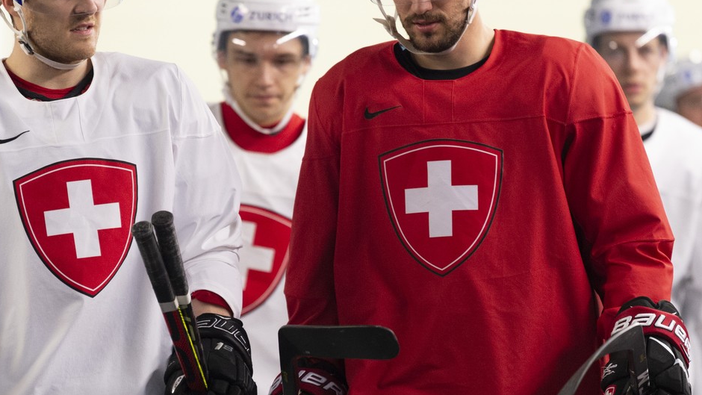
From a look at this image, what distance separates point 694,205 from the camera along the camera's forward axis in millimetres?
8147

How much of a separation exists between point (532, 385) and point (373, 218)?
466 mm

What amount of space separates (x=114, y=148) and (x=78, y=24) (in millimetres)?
266

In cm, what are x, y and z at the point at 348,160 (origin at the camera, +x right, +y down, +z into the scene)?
(-1, -7, 569)

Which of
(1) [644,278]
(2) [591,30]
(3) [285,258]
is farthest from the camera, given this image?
(2) [591,30]

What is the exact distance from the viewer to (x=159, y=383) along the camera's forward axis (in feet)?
18.9

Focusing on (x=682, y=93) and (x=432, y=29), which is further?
(x=682, y=93)

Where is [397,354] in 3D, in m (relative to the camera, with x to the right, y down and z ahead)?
(0.08, 0.28, 5.27)

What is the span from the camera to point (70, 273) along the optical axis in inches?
222

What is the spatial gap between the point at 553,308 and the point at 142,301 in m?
0.83

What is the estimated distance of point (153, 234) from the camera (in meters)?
5.09

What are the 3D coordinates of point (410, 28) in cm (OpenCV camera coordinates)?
(11, -33, 561)

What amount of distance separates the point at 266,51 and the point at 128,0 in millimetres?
10433

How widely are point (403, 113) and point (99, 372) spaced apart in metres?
0.77

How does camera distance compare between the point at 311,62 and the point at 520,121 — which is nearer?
the point at 520,121

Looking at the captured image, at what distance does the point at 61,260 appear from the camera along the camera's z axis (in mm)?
5629

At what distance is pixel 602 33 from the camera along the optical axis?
367 inches

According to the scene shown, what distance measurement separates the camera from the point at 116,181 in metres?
5.71

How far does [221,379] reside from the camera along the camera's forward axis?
18.1 feet

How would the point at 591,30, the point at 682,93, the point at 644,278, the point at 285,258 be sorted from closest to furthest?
1. the point at 644,278
2. the point at 285,258
3. the point at 591,30
4. the point at 682,93

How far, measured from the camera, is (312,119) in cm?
589

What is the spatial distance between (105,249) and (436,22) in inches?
30.5

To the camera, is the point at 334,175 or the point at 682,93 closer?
the point at 334,175
